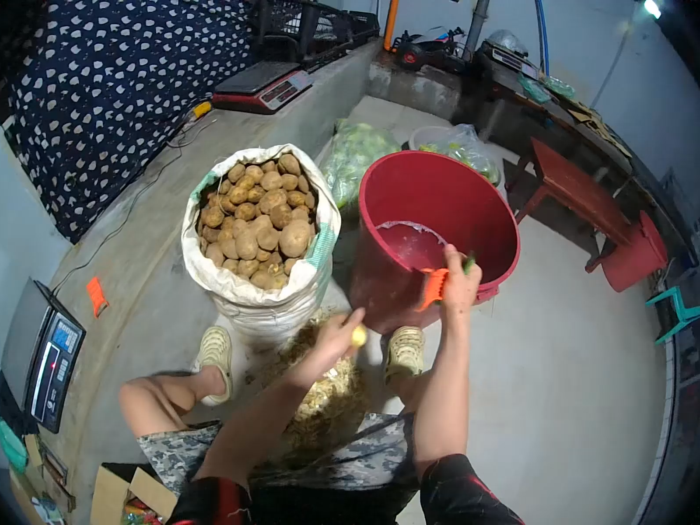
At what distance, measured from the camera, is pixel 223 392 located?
0.77 meters

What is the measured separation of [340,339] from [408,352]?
1.464 feet

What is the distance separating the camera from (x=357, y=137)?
3.849 ft

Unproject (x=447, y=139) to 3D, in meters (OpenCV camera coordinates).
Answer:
(0.550, -0.686, 1.317)

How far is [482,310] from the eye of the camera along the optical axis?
42.85 inches

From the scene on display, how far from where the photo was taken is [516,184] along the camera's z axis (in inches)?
62.59

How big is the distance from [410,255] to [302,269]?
483 millimetres

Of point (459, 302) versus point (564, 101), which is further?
point (564, 101)

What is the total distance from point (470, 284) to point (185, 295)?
76.4 cm

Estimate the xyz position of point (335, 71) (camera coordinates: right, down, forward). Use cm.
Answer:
(-7.0, -108.0, 123.9)

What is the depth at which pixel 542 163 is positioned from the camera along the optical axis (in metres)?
1.07

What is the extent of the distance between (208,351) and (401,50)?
2.41 metres

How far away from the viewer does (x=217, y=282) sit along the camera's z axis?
19.58 inches

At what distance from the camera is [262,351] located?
2.905 ft

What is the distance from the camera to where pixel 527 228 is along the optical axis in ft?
5.24

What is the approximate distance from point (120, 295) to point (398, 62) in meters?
2.31

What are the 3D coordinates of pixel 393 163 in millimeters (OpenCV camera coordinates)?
(124, -281, 726)

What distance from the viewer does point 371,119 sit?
1825 millimetres

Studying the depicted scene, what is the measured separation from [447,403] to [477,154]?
1.21m
